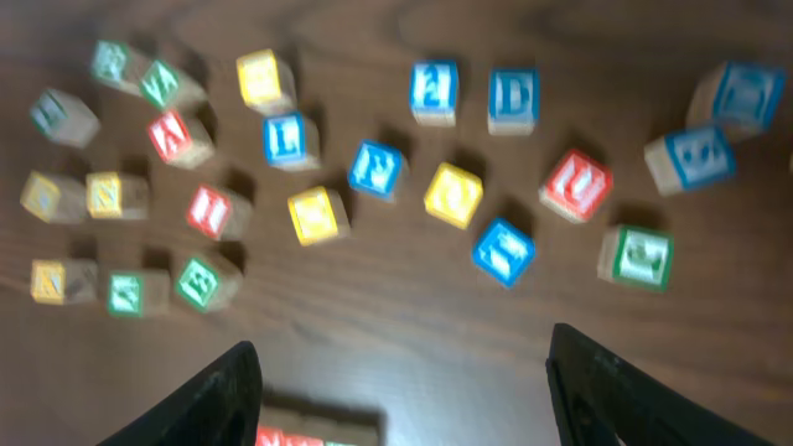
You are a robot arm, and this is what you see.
Which lies at a greater distance from the gripper's fingertips, the yellowish cube at (317, 212) or the light-wood cube at (65, 118)? light-wood cube
Which horizontal direction does the green-lettered cube at (635, 264) take toward the yellowish cube at (317, 212) in this image, right or left? left
In the photo, compared with the light-wood cube at (65, 118), is the green-lettered cube at (635, 264) down or up? down
Picture the gripper moving 30 cm forward the way it points: would its fingertips end up past the green-lettered cube at (635, 264)? yes
